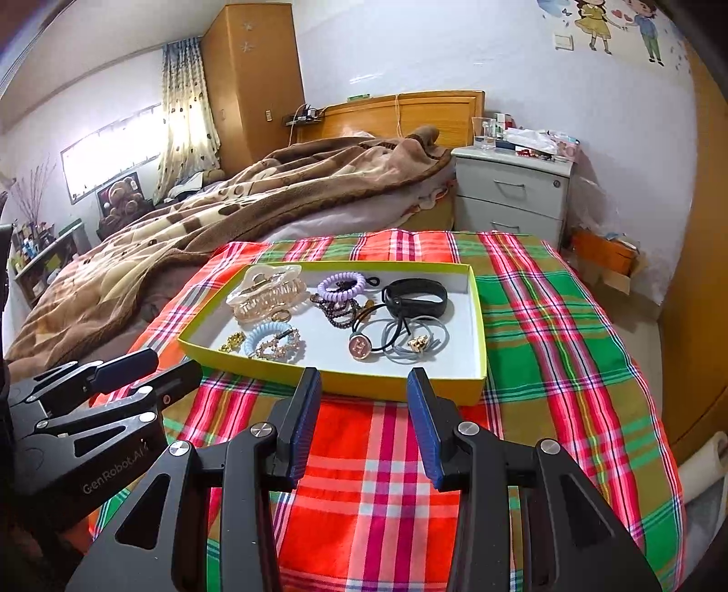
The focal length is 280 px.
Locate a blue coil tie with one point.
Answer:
(257, 335)

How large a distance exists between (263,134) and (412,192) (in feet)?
5.12

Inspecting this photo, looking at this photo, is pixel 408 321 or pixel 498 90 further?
pixel 498 90

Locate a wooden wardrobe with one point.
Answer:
(701, 273)

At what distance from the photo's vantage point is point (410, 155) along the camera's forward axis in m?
0.84

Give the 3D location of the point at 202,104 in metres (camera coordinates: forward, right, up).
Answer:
(1.716, -1.425, 1.794)

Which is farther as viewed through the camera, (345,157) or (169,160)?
(169,160)

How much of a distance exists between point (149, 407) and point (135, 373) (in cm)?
7.2

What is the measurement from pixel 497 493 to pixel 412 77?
5.703 ft

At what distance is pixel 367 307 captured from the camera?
0.28m

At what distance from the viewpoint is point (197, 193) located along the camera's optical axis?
190.5 cm

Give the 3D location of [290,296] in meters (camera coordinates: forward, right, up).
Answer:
(0.306, -0.080, 0.010)

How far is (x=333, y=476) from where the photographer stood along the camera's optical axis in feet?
0.52

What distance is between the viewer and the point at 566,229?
0.83m

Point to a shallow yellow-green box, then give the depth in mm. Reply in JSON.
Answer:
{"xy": [476, 319], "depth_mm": 223}

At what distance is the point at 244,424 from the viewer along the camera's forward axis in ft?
0.63

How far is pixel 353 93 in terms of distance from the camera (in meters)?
1.47

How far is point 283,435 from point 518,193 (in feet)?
2.99

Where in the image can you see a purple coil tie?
[341,285]

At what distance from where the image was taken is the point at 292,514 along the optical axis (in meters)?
0.14

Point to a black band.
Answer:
(419, 296)

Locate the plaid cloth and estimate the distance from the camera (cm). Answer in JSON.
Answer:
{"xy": [569, 342], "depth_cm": 21.3}

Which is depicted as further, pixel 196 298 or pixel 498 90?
pixel 498 90
